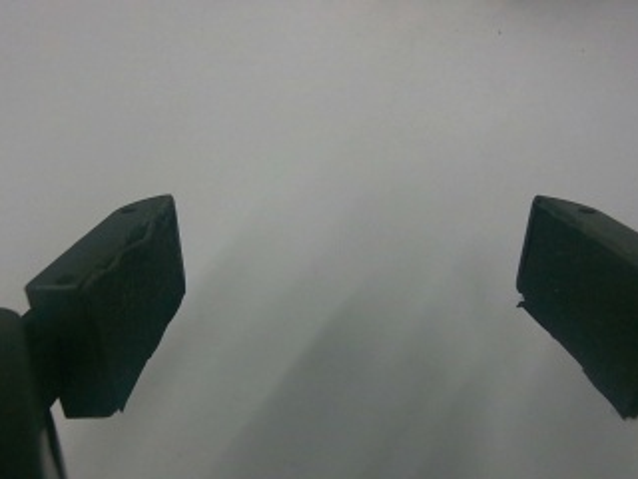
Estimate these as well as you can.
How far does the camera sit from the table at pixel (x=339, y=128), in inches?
6.9 in.
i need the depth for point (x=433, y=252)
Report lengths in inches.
5.5 in.
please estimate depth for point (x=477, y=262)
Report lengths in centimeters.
13.5 cm.
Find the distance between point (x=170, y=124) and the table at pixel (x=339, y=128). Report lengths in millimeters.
77 mm.
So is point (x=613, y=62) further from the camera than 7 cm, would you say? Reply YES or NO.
YES.
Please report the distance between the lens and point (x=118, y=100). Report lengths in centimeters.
20.8 cm.
